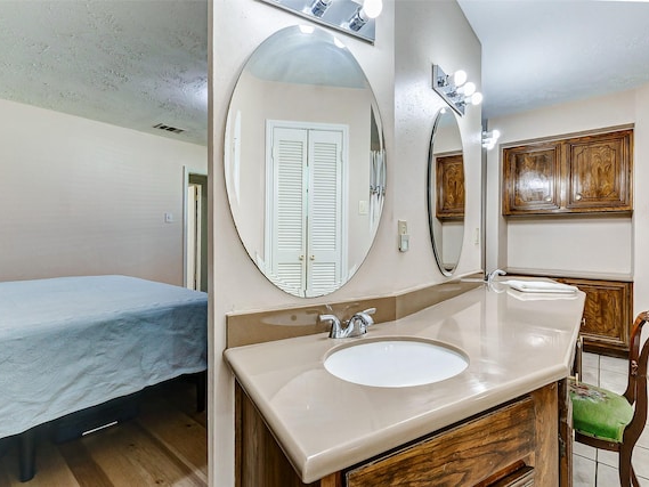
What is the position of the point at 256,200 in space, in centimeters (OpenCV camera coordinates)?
(-21, -14, 102)

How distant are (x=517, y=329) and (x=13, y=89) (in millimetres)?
3808

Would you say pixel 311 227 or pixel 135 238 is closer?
pixel 311 227

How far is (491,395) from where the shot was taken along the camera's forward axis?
2.15 ft

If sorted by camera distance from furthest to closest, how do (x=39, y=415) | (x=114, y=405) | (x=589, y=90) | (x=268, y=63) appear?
(x=589, y=90) > (x=114, y=405) > (x=39, y=415) > (x=268, y=63)

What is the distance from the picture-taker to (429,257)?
1.53 m

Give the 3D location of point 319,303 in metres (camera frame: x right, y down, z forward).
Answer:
(-0.01, 0.20, 1.09)

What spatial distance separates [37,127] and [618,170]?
535 cm

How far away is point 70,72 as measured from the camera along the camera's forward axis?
2383mm

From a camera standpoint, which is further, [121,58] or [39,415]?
[121,58]

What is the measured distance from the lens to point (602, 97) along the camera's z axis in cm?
302

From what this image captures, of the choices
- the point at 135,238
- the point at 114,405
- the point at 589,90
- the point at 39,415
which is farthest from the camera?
the point at 135,238

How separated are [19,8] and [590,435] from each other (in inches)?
129

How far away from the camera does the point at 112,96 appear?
108 inches

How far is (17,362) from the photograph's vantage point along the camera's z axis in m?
1.36

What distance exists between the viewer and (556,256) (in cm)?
350

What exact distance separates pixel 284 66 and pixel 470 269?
169cm

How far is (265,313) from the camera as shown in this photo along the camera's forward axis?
0.98 meters

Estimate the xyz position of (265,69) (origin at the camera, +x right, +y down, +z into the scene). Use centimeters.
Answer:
(-18, -54, 102)

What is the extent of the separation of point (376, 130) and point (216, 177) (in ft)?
2.08

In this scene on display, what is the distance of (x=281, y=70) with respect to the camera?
1057 mm

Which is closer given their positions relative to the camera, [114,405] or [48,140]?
[114,405]

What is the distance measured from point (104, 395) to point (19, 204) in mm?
2400
